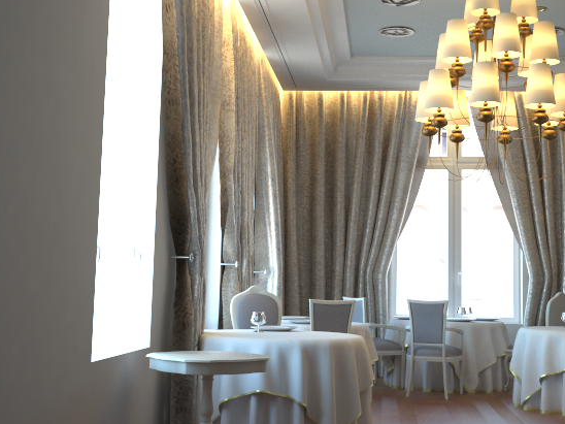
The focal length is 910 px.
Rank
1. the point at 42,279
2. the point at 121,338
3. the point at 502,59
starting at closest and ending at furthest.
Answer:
the point at 42,279 < the point at 121,338 < the point at 502,59

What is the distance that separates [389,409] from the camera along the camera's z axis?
31.1 feet

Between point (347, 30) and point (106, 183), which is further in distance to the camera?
point (347, 30)

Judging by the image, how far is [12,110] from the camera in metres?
4.18

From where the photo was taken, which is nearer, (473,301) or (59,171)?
(59,171)

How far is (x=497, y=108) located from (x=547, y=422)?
3.04 meters

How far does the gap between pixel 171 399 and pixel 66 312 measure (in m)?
2.26

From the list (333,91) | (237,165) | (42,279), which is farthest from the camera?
(333,91)

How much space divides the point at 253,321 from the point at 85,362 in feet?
8.65

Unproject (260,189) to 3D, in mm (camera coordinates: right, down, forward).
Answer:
(-285, -295, 11798)

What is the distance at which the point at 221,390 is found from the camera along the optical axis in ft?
22.9

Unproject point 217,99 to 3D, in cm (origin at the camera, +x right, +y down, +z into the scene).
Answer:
(-61, -105, 847)

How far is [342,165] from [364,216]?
0.79m

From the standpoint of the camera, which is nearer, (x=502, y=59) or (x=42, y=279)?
(x=42, y=279)

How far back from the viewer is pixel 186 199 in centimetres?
716

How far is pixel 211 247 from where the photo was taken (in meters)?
9.67

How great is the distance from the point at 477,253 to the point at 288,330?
40.3 ft

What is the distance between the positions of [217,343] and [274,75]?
250 inches

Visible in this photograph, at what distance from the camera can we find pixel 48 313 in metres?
4.71

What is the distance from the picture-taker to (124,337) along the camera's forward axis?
6.80 meters

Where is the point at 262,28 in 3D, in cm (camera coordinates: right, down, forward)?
(-22, -204, 1008)

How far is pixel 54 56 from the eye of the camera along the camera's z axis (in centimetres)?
467

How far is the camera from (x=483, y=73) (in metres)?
7.50
